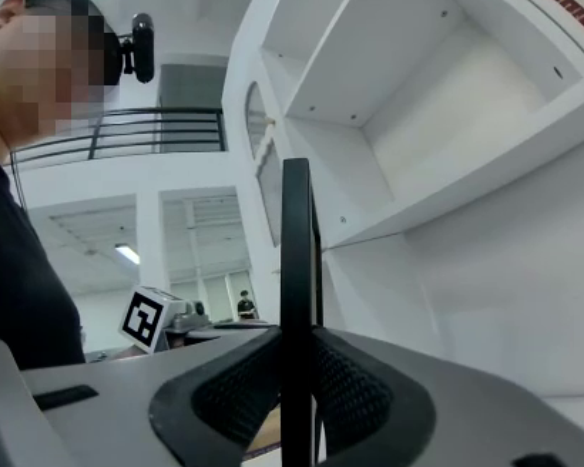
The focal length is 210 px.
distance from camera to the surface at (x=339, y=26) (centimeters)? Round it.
27 cm.
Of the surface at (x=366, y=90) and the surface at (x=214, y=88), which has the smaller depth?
The surface at (x=366, y=90).
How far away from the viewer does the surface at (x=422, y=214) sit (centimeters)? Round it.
33 cm.
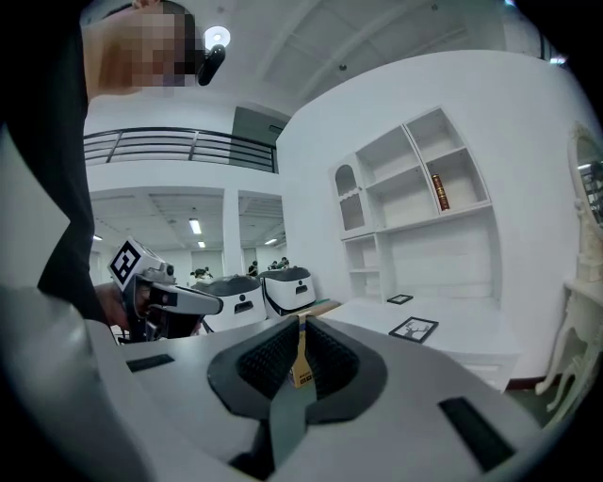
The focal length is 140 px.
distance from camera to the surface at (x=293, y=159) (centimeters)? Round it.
211 cm.
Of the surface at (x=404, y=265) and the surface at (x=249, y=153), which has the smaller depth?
The surface at (x=404, y=265).
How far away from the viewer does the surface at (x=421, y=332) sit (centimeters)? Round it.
44 cm.
